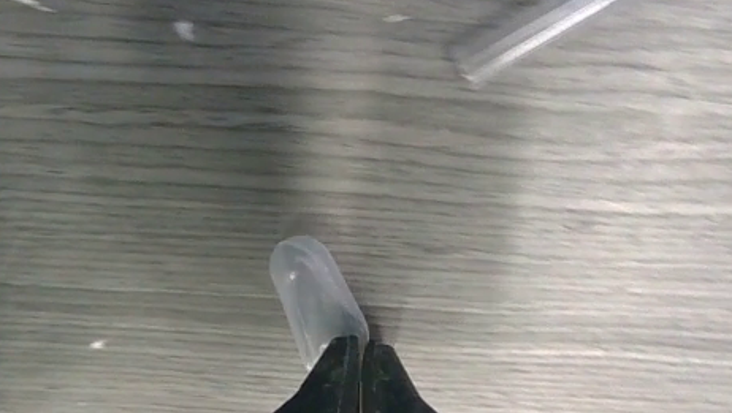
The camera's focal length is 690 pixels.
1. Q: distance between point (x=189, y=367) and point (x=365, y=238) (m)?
0.052 m
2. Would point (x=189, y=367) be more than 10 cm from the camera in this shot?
yes
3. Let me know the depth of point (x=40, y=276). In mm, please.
143 mm.
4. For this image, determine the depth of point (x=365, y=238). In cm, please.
Its depth is about 13.9 cm.
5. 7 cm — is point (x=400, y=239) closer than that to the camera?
no
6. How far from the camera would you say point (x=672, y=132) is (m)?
It's about 0.129 m away.
